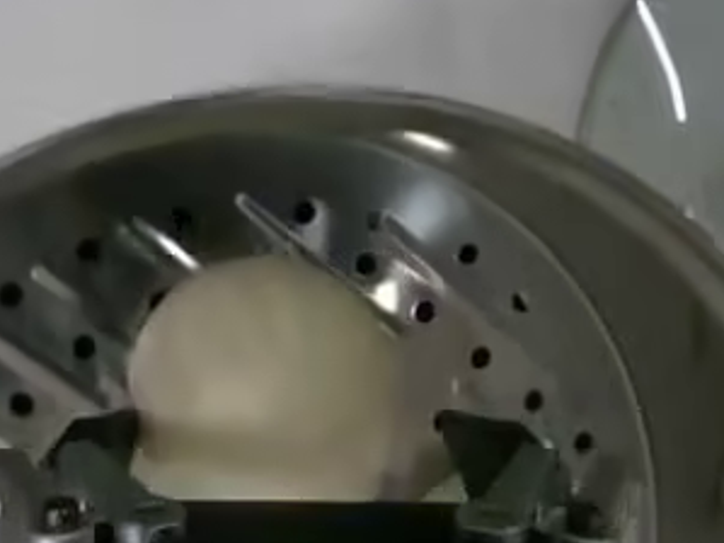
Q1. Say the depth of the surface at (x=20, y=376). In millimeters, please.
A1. 221 mm

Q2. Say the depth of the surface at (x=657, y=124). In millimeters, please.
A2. 442 mm

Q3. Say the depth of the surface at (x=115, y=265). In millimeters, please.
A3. 216 mm

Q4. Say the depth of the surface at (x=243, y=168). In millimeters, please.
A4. 222 mm

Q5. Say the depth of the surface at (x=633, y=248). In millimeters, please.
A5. 226 mm

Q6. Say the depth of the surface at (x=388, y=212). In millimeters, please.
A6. 237 mm

